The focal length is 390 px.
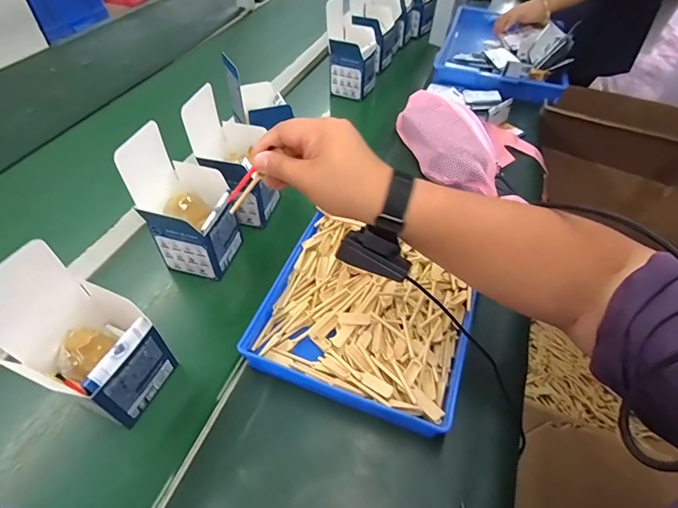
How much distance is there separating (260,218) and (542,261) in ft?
1.280

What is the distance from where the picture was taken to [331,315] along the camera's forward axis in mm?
463

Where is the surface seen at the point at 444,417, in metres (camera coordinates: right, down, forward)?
(0.104, 0.162, 0.382)

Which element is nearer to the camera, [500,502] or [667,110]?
[500,502]

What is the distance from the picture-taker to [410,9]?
1.035 meters

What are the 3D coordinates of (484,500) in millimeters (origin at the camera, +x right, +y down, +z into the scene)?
(137, 232, 365)

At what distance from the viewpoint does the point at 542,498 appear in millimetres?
554

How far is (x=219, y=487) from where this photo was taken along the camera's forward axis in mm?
373

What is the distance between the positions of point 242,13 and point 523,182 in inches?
38.21

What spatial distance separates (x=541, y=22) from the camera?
0.924 m

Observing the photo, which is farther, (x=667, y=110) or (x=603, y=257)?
(x=667, y=110)

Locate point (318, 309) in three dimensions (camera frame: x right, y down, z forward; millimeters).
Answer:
(-25, 69, 477)

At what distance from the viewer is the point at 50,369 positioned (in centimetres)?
36.5

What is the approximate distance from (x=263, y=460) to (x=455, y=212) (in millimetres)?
307

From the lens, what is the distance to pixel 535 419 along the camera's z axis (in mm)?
585

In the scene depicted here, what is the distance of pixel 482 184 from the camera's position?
616 mm

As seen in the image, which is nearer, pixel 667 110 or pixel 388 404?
pixel 388 404

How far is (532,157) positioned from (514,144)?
0.040 meters

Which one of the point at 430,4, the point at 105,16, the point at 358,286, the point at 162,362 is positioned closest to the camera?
the point at 162,362

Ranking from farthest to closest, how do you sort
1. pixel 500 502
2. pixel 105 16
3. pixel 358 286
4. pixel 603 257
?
pixel 105 16 → pixel 358 286 → pixel 500 502 → pixel 603 257

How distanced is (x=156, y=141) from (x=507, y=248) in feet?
1.359

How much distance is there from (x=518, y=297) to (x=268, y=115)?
44.9 cm

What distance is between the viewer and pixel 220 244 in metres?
0.508
